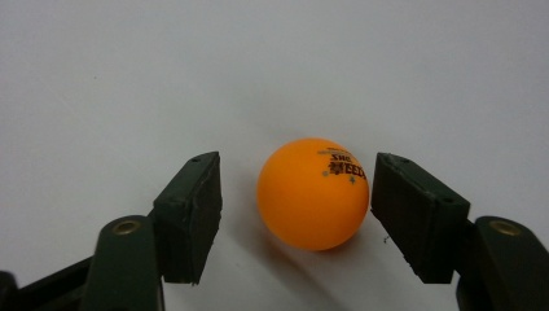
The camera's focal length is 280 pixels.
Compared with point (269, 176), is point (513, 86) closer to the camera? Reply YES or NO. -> NO
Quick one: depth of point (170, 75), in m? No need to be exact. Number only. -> 0.14
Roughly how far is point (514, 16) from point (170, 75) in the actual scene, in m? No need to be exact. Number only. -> 0.21
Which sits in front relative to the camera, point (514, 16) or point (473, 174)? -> point (473, 174)
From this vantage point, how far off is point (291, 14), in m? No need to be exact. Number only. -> 0.16
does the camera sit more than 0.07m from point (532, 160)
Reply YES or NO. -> YES
